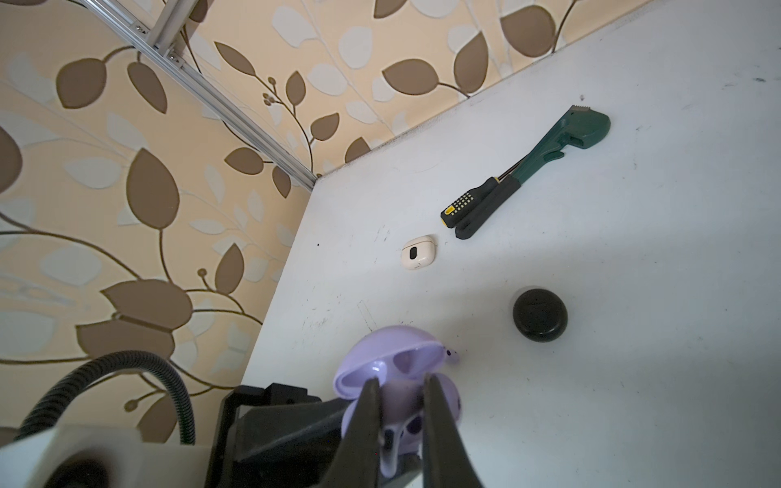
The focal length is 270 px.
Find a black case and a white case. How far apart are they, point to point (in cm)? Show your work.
Black case: at (539, 314), depth ≈ 26.8 cm
White case: at (417, 253), depth ≈ 39.6 cm
Gap in the image plane ≈ 12.1 cm
Depth gap = 39.6 − 26.8 = 12.8 cm
Straight-line distance = √(gap in the image plane² + depth gap²) = √(12.1² + 12.8²) = 17.6 cm
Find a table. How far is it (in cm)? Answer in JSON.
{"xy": [633, 338], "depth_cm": 23.3}
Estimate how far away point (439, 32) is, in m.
0.497
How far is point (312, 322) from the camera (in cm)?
49.7
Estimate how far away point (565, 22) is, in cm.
45.9
